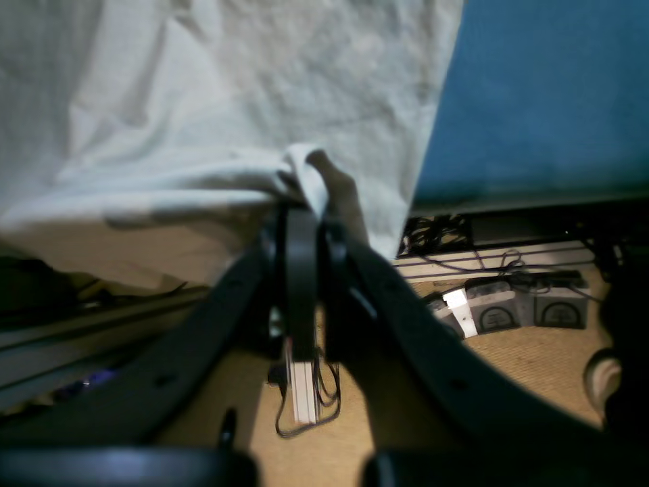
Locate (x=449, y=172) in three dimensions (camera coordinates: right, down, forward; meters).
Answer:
(0.066, -0.037, 0.198)

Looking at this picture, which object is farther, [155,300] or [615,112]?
[155,300]

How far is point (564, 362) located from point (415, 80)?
2.868ft

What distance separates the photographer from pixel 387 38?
0.617 feet

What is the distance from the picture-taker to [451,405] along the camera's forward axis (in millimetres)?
52

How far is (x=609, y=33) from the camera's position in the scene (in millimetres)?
180

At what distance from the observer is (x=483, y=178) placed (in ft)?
0.64

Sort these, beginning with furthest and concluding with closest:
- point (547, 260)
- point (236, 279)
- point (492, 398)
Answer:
point (547, 260)
point (236, 279)
point (492, 398)

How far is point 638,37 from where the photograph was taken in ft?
0.58

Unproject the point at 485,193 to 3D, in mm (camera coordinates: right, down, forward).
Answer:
(84, -26, 197)

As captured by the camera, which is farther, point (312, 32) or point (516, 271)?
point (516, 271)

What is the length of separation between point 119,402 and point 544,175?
0.20 m

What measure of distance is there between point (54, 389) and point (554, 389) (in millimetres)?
934

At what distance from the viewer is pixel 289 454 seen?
1032mm

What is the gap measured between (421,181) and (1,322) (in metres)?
0.34

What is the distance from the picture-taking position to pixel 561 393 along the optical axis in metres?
0.83

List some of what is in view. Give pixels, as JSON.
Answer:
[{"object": "T-shirt", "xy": [149, 121]}]

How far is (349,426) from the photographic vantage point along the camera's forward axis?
0.99m
